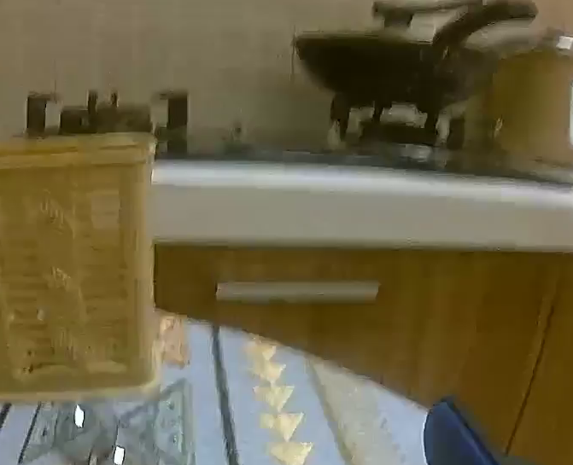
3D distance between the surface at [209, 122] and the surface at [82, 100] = 24.7 cm.
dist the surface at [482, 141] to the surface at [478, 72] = 34.3 cm.
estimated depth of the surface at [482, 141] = 99.4 cm.
